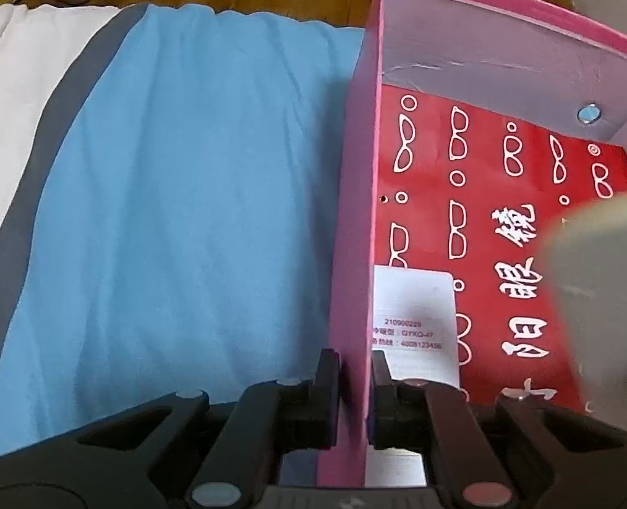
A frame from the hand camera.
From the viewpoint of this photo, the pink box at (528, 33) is 225mm away.
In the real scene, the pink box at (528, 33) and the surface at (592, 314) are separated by 186mm, point to point.
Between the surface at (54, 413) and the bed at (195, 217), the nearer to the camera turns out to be the surface at (54, 413).
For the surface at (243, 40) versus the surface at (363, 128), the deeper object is the surface at (243, 40).
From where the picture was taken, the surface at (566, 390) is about 204mm away.
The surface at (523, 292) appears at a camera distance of 229mm.
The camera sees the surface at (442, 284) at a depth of 225mm.
